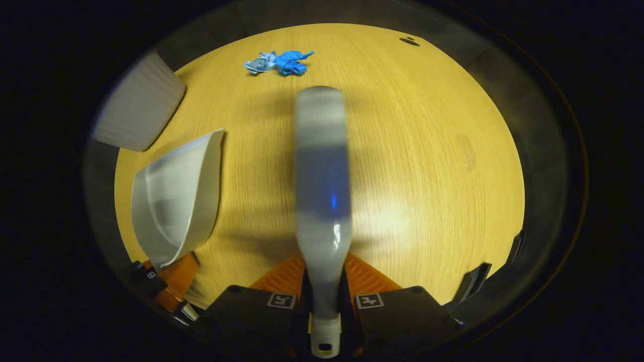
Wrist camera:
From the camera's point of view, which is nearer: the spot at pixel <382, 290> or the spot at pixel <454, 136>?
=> The spot at pixel <382, 290>
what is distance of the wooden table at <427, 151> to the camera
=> 138 mm
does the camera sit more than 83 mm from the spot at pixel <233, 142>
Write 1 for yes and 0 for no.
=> 1
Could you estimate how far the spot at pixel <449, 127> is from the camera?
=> 141 mm
